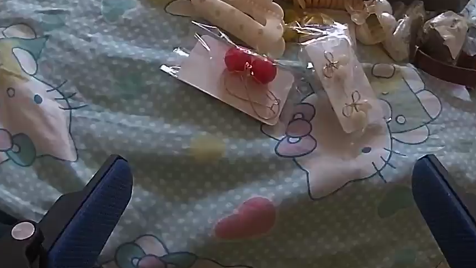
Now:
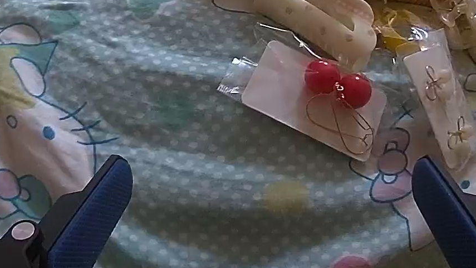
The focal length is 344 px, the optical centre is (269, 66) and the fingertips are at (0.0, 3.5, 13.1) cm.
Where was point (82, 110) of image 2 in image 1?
[64, 85]
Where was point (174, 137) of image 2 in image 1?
[128, 104]
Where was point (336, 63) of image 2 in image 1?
[251, 50]
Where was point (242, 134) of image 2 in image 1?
[178, 102]
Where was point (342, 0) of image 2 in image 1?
[259, 4]
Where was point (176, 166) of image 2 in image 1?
[128, 124]
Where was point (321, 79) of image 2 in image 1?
[235, 61]
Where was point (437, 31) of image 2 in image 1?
[345, 27]
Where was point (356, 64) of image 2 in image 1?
[269, 52]
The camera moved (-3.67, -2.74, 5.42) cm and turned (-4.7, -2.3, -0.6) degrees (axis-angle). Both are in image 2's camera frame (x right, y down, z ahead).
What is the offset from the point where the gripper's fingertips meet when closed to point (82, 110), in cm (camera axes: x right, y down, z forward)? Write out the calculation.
Match in image 1: (64, 85)
Lens distortion: large, but it has little effect on this depth
Without the rotation = (64, 85) rotated by (4.7, 2.3, 0.6) degrees = (82, 55)
Parallax in y = 55 - 110 = -55 px
Pixels from centre = 55 - 66 = -11 px
Depth = (focal length × move down - pixels from centre × move ahead) / parallax = (344 × (-2.74) - (-11) × 5.42) / (-55) = (-942.56 - (-59.62)) / (-55) = -882.94 / (-55) = 16.1 cm
Right of the camera ≈ -9.9 cm
Down from the camera ≈ 2.3 cm
From the fingertips = (right, down, depth) - fingertips = (-9.9, 2.3, 16.1) - (0.0, 3.5, 13.1) = (-9.9, -1.2, 3.0) cm
Between the fingers? no
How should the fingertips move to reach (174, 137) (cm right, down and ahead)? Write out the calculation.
Match in image 1: (128, 104)
Lens distortion: small
Without the rotation = (128, 104) rotated by (4.7, 2.3, 0.6) degrees = (144, 74)
Parallax in y = 74 - 137 = -63 px
Pixels from centre = 74 - 66 = 8 px
Depth = (focal length × move down - pixels from centre × move ahead) / parallax = (344 × (-2.74) - 8 × 5.42) / (-63) = (-942.56 - 43.36) / (-63) = -985.92 / (-63) = 15.6 cm
Right of the camera ≈ -4.5 cm
Down from the camera ≈ 3.4 cm
From the fingertips = (right, down, depth) - fingertips = (-4.5, 3.4, 15.6) - (0.0, 3.5, 13.1) = (-4.5, -0.1, 2.5) cm
Between the fingers? no
